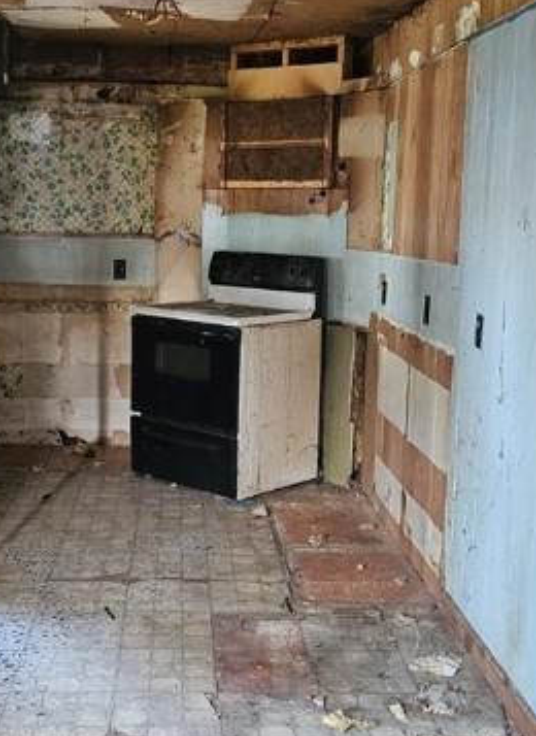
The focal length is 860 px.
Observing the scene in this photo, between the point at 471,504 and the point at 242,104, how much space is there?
2.72 meters

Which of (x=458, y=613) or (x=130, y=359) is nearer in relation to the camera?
(x=458, y=613)

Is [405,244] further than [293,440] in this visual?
No

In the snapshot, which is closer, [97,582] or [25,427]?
[97,582]

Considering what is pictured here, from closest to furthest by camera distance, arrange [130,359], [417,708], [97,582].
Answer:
[417,708] < [97,582] < [130,359]

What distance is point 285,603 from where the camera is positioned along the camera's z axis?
3264 mm

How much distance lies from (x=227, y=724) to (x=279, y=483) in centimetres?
205

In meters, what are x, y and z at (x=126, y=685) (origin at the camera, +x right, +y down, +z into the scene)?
(-0.44, 0.97, 2.65)

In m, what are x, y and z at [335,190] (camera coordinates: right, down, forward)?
(0.35, -0.94, 4.51)

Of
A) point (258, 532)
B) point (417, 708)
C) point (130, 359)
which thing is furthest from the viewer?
point (130, 359)

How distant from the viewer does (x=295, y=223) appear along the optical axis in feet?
15.6

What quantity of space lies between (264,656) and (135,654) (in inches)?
16.8

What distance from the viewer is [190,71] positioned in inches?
188

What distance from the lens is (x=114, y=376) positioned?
207 inches

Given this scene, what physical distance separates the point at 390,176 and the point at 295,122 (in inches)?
31.0

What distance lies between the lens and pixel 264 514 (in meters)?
4.19

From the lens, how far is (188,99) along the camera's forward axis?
4.89 meters

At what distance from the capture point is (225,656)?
2.84 metres

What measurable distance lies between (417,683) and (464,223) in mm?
1522

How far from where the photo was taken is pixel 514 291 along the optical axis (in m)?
2.56

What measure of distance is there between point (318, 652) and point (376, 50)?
9.50ft

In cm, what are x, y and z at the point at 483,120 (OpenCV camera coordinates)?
(70, -81, 282)

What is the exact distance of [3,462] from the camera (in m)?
4.86
